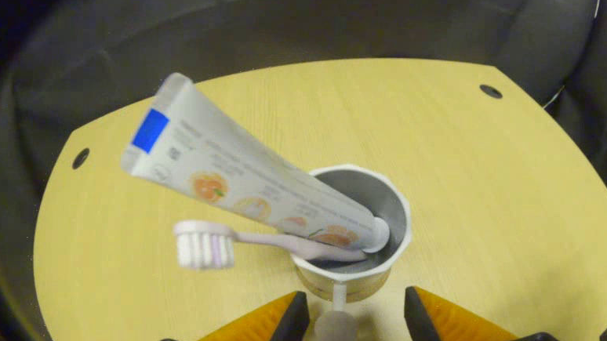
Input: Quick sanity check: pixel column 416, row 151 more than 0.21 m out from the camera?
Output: yes
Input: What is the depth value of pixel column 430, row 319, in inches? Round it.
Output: 3 in
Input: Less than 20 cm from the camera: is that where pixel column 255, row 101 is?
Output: no
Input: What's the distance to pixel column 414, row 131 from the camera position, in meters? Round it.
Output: 0.32 m
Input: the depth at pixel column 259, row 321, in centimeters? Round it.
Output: 10 cm
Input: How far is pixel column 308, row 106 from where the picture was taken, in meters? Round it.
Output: 0.37 m
